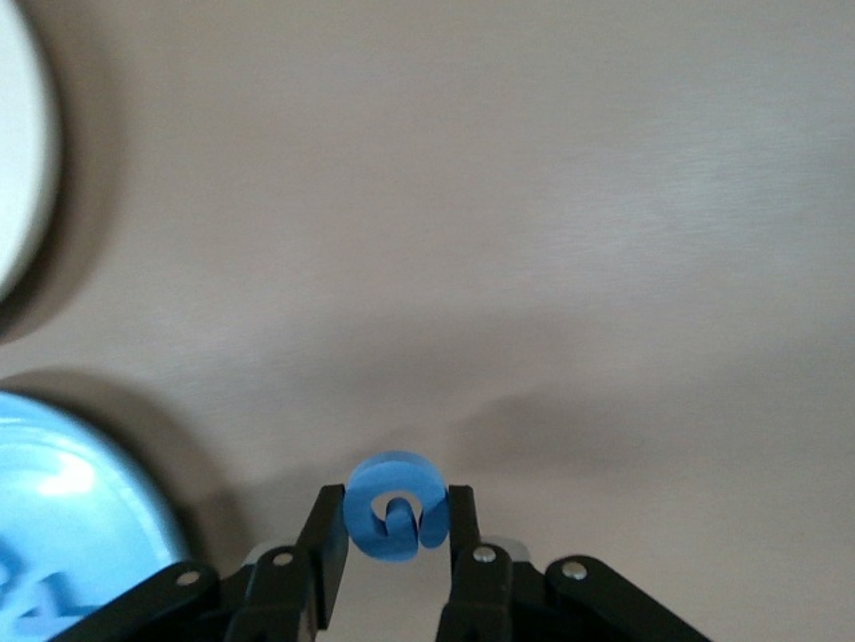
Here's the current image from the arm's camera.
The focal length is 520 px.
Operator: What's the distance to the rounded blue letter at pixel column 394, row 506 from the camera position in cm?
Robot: Approx. 15.1 centimeters.
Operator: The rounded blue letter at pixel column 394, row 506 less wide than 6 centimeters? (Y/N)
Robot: Y.
